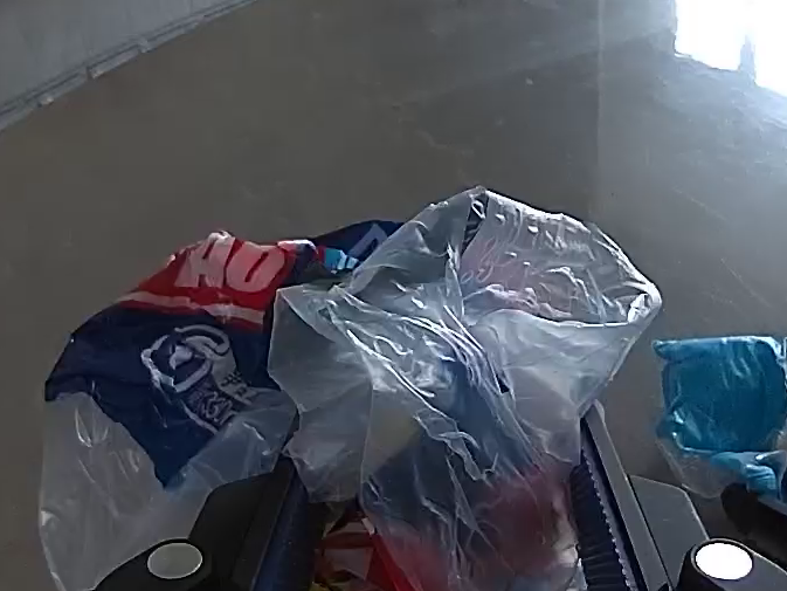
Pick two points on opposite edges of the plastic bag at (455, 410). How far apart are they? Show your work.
True span ≈ 4.8 cm
Opposite edges: (270, 353), (579, 449)
Span in the image = √((579 - 270)² + (449 - 353)²) = 324 px
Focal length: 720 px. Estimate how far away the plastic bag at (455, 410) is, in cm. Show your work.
Distance from the camera = focal length · true span / span in the image = 720 · 4.8 / 324 = 10.7 cm
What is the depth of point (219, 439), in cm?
10.7
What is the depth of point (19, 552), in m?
0.21
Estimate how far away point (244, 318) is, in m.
0.12
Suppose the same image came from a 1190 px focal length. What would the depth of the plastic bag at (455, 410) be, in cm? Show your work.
Distance from the camera = focal length · true span / span in the image = 1190 · 4.8 / 324 = 17.6 cm
